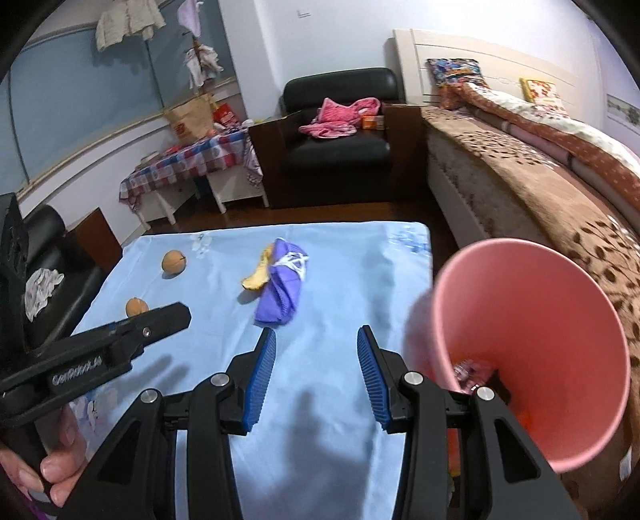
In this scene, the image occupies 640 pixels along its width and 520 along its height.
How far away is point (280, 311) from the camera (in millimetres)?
221

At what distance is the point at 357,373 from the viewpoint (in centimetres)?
17.7

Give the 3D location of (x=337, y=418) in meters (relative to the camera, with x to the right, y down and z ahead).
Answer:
(0.013, 0.103, 0.151)

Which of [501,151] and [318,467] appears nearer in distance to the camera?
[318,467]

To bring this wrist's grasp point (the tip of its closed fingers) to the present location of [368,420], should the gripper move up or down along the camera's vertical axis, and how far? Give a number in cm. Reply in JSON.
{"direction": "down", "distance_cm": 6.5}

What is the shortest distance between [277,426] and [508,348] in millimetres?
304

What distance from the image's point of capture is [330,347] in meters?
0.20

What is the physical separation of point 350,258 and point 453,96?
1446 mm

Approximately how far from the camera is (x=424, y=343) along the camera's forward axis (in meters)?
0.18

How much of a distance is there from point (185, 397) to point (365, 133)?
1458 mm

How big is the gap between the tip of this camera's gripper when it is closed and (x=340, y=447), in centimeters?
8.2

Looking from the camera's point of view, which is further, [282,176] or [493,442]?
[282,176]

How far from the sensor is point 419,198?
1221 mm

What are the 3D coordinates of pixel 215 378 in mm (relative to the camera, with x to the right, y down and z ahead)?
(-36, 38, 77)

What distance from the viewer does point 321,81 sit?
131.0 cm

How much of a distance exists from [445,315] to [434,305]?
0.03m

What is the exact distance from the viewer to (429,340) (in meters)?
0.15

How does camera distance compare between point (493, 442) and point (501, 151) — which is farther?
point (501, 151)

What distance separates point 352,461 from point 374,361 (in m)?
0.09

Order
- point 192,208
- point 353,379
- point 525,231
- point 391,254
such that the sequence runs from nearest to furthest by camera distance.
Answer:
point 353,379, point 391,254, point 525,231, point 192,208

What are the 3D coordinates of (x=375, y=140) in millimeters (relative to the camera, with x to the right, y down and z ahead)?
(296, -677, 1114)

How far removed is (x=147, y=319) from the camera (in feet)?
0.38

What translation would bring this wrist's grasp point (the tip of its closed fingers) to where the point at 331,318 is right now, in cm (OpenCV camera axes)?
(1.1, 0.6, 9.3)

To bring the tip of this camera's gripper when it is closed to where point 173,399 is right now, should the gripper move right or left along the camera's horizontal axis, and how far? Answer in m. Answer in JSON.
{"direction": "left", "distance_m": 0.053}

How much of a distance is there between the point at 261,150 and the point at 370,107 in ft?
2.36

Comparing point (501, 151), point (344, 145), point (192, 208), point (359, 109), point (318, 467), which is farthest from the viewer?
point (192, 208)

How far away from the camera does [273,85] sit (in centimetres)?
143.4
